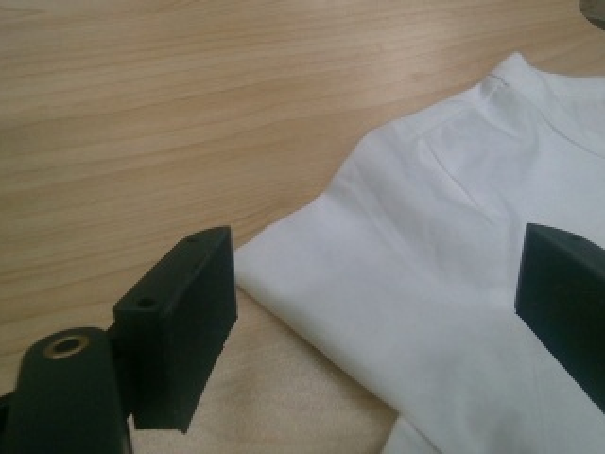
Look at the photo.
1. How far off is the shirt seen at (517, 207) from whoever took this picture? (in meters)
0.17m
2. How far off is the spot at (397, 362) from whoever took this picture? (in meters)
0.13m
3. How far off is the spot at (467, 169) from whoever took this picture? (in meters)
0.17m
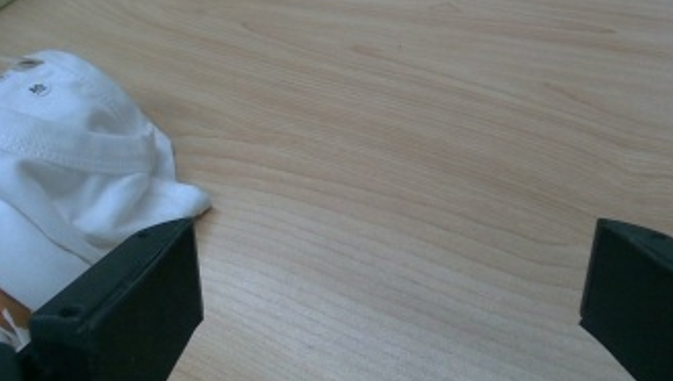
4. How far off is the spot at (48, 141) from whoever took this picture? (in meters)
0.18m
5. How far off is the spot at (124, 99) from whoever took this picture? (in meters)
0.22m
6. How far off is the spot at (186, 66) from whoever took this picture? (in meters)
0.30m
